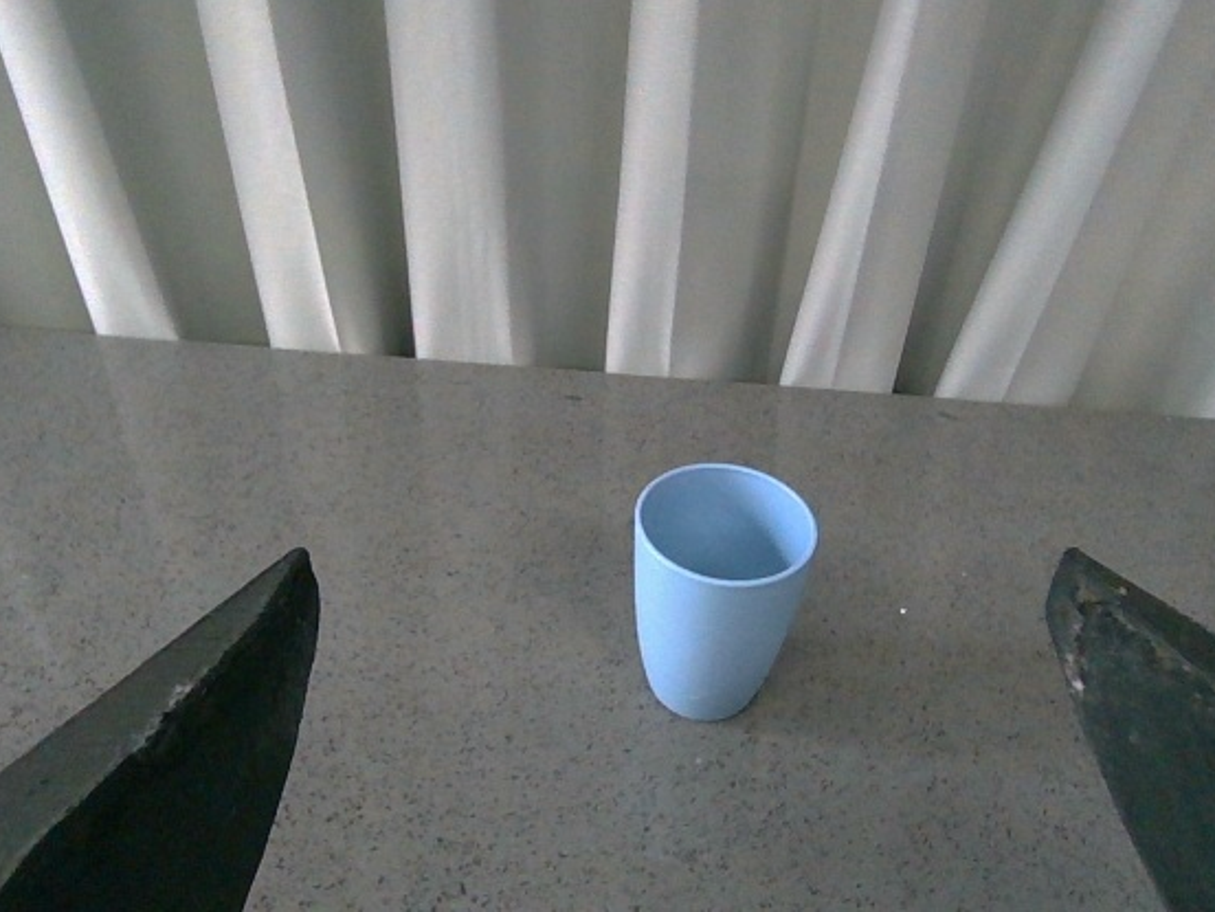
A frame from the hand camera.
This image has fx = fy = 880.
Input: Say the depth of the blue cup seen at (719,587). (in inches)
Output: 13.7 in
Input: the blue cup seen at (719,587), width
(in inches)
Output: 2.8 in
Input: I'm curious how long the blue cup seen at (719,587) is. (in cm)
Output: 11.7 cm
